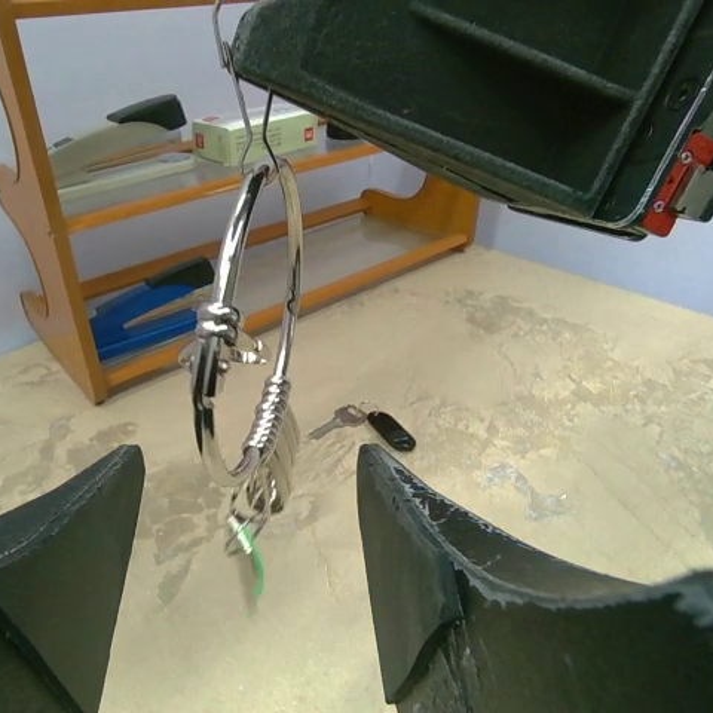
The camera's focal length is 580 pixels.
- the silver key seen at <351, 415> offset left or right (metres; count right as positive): 0.066
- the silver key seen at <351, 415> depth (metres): 0.467
